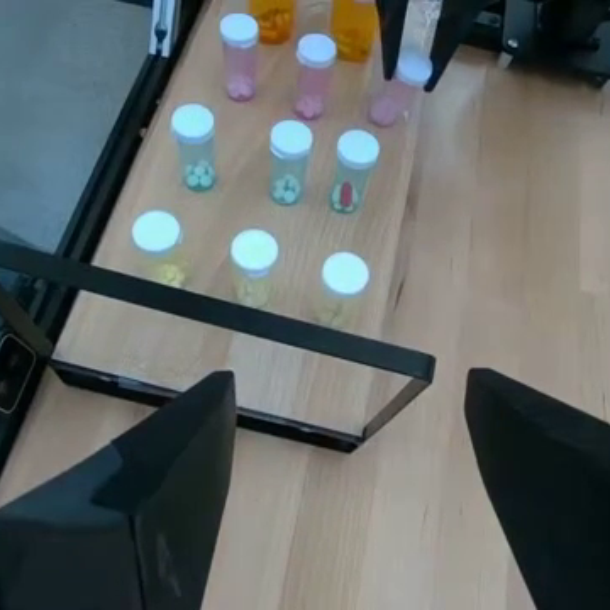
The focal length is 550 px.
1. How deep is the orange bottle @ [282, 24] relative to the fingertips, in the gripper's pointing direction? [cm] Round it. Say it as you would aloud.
forty-one centimetres
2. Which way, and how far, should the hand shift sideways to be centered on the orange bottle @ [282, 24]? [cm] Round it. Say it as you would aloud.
left: three centimetres
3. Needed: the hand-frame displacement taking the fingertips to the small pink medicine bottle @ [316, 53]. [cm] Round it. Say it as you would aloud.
left: one centimetre / up: eight centimetres / forward: thirty-two centimetres
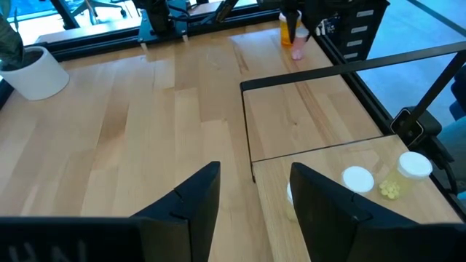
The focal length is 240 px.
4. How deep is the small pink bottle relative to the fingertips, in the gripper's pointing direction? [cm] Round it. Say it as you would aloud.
forty centimetres
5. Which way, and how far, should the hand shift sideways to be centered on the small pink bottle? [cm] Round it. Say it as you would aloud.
right: twelve centimetres
